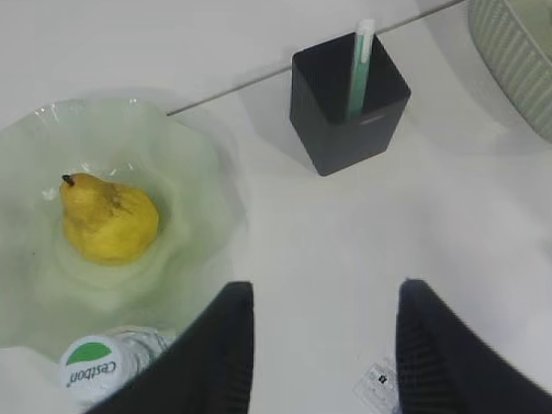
how wide the pear at column 110, row 217 is? Report lengths in centimeters. Reply in plain English.
The span of the pear at column 110, row 217 from edge to edge is 7.0 cm.
Quick one: depth of the green pen at column 365, row 28? Report lengths in centimeters. Reply in plain English.
The camera sees the green pen at column 365, row 28 at a depth of 44.2 cm.
Please tell me the depth of the pear at column 110, row 217 as seen from the camera. Report lengths in centimeters. Reply in plain English.
In this image, the depth of the pear at column 110, row 217 is roughly 40.9 cm.
